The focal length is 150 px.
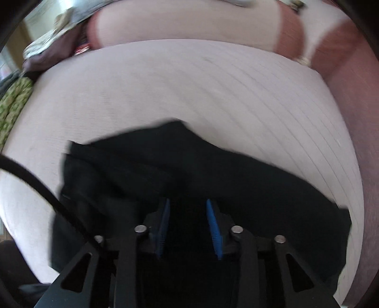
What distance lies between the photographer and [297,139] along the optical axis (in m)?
0.16

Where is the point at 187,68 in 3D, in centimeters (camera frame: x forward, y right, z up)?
(21.6, -0.1, 16.4)

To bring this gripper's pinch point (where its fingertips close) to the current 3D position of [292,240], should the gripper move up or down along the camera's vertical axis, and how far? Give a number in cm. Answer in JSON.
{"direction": "down", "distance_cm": 3.9}

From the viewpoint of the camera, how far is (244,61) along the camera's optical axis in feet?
0.73

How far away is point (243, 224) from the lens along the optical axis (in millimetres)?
114

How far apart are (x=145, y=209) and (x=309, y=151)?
0.717 ft

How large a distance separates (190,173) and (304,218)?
0.420 feet

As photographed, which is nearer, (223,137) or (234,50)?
(223,137)

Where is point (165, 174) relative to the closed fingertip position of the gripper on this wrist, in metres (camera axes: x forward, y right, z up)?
(0.001, -0.021, 0.027)

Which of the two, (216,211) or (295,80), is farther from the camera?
(295,80)

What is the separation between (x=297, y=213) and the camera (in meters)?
0.11

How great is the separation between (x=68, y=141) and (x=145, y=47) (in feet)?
0.94

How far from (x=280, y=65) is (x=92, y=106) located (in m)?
0.40

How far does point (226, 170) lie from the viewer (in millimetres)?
131

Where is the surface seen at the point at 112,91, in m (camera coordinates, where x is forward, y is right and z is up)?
(0.210, -0.132, 0.127)

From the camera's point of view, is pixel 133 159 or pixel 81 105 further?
pixel 81 105

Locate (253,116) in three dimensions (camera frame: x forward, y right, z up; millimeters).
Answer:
(174, 88, 63)

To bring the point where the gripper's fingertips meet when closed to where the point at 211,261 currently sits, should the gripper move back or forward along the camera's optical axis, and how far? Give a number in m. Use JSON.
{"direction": "back", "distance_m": 0.033}

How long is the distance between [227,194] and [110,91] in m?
0.24

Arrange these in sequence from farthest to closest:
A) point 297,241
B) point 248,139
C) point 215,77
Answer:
point 215,77, point 248,139, point 297,241

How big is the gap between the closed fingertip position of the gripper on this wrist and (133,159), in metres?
0.07

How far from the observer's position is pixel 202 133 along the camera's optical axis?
168 mm

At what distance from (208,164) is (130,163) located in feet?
0.25

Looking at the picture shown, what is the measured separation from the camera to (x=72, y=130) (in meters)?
0.19

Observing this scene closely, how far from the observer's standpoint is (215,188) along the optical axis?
12.6 cm

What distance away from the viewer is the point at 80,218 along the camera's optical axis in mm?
114

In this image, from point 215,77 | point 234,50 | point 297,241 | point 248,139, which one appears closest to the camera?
point 297,241
